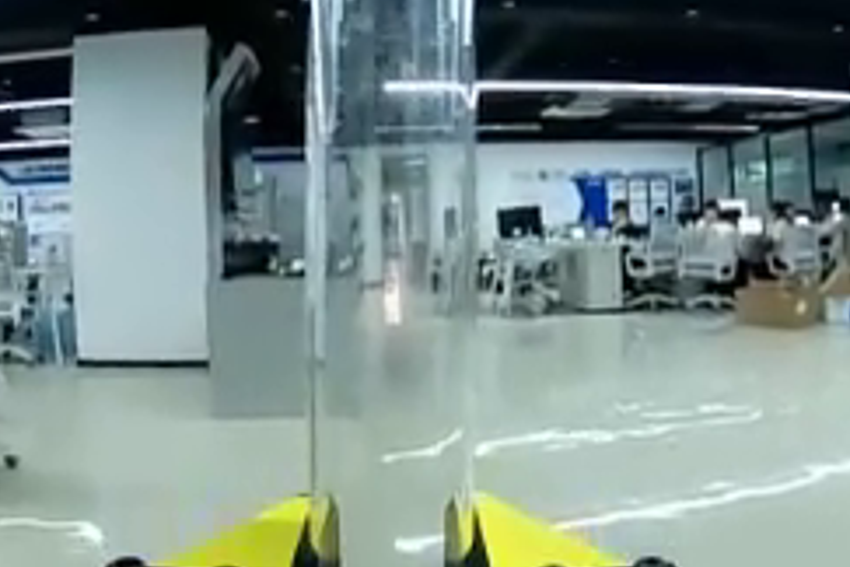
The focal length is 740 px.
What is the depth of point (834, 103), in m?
5.655
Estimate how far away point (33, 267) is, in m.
4.891
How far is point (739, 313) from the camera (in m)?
5.806
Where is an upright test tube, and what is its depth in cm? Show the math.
Location: (393, 124)
Edge pixels: (314, 356), (481, 353)
Size in pixels = √((481 - 314)² + (356 - 353)²) = 167 px
Real size ≈ 2.2 cm
Distance = focal length · real size / size in pixels = 740 · 2.2 / 167 = 9.7 cm
